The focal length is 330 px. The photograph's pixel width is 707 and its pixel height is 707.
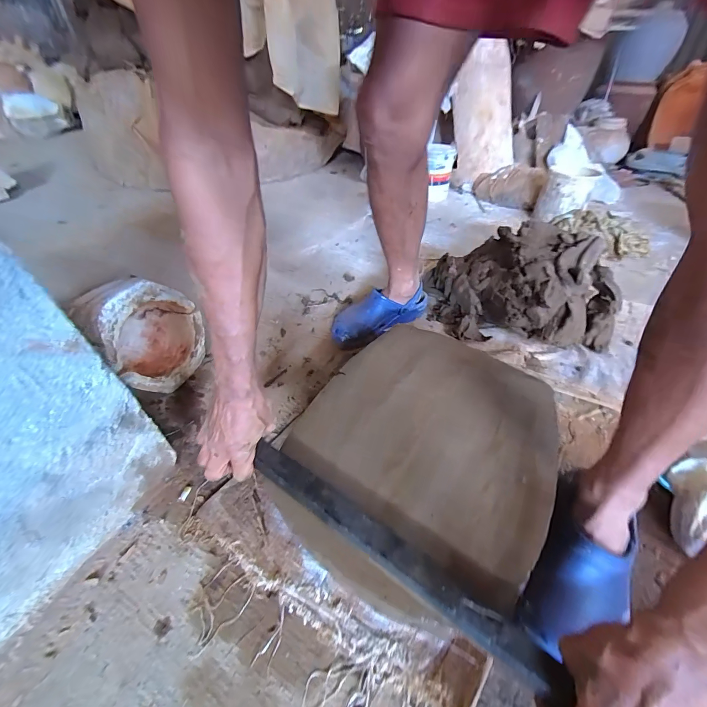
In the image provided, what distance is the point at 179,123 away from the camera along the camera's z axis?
0.260 meters

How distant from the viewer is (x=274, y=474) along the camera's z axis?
0.416 m

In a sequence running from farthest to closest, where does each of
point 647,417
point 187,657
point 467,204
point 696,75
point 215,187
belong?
point 696,75 > point 467,204 > point 187,657 > point 647,417 > point 215,187

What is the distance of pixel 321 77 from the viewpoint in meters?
1.449

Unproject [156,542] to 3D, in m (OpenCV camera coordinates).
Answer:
(-0.284, 0.271, 0.475)

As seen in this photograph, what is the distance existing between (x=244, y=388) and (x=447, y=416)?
11.71 inches

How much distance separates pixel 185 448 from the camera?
579mm

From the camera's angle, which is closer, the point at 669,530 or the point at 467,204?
the point at 669,530

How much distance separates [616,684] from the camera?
0.246m

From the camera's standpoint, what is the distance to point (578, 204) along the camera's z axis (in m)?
1.152

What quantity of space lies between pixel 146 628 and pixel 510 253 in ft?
2.938

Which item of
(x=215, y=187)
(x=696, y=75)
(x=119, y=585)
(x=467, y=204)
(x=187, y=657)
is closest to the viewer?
(x=215, y=187)

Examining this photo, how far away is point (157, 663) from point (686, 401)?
2.088 feet

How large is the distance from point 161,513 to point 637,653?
0.562m

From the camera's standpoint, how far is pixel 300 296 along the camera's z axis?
0.898 meters

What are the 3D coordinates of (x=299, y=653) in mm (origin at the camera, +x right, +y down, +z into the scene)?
(-64, 355, 391)

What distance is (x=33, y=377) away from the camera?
0.328 m

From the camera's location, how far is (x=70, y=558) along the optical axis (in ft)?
1.422

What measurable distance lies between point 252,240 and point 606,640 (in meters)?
0.465

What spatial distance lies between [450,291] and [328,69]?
133.0cm

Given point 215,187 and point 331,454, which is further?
point 331,454

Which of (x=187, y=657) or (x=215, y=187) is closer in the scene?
(x=215, y=187)

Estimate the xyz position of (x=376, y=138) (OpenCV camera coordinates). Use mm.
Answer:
(31, -279, 430)
